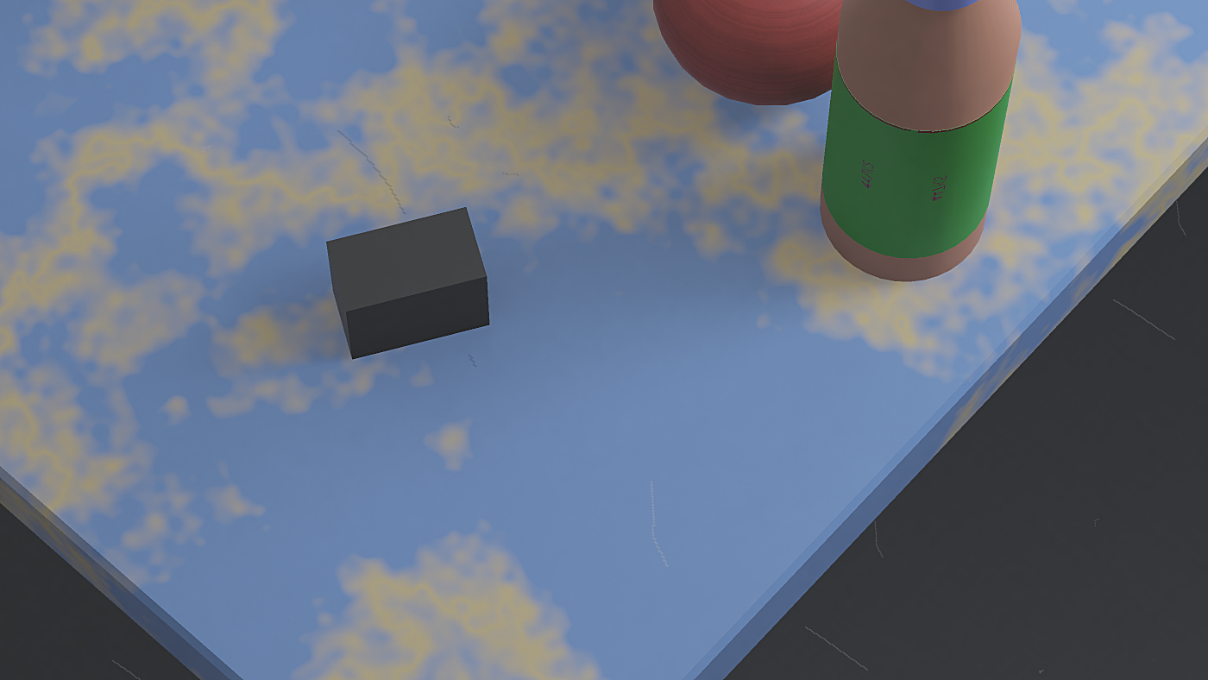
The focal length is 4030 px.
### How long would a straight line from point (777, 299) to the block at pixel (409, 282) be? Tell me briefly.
Just about 107 millimetres.

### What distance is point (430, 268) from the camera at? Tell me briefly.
That's 1094 millimetres.

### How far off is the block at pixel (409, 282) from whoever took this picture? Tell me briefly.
It's 1093 millimetres away.

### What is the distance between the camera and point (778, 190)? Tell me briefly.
Somewhere near 1139 millimetres.

